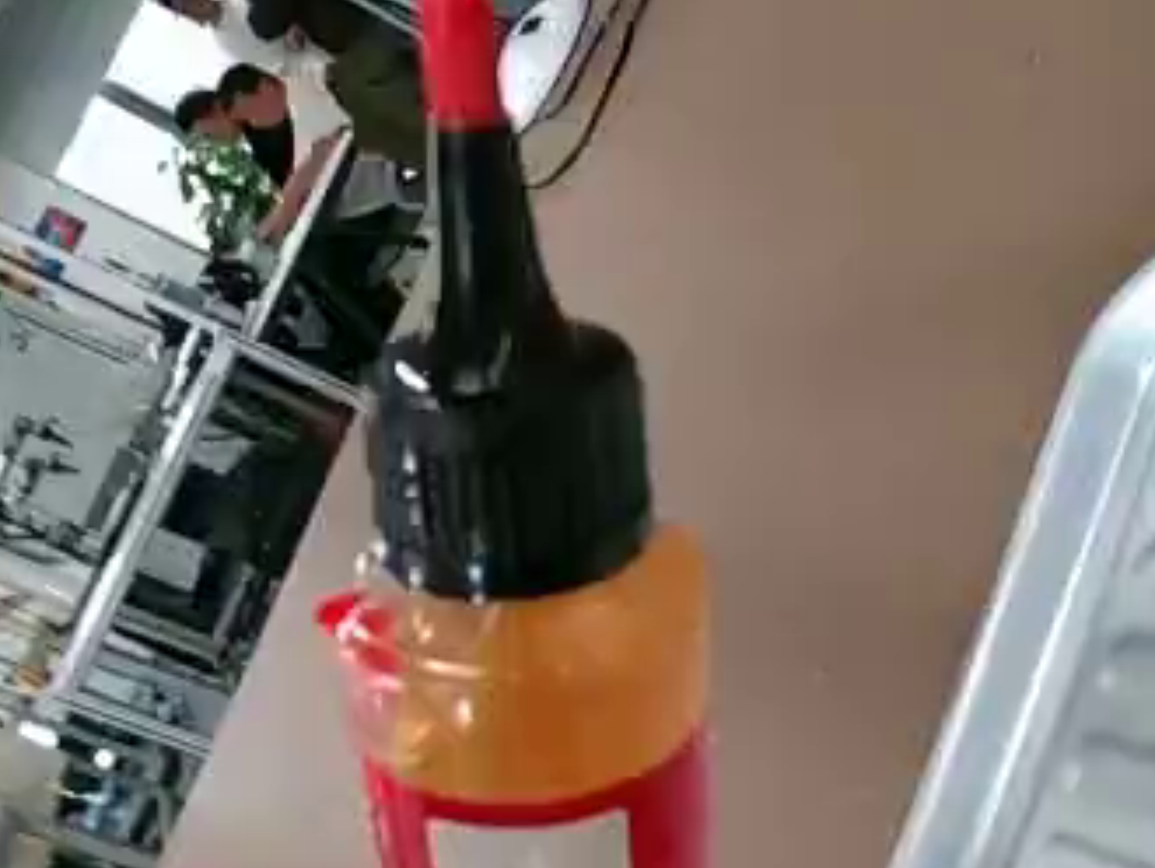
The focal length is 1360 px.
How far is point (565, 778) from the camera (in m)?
0.105
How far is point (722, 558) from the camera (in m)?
0.440
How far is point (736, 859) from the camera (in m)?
0.354
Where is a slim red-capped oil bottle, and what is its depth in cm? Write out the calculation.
Location: (526, 621)
Opposite edges: (349, 665), (706, 652)
Size in pixels = √((706 − 349)² + (665 − 652)²) = 357 px
Real size ≈ 2.9 cm
Depth = focal length × real size ÷ size in pixels = 1360 × 2.9 ÷ 357 = 11.0 cm
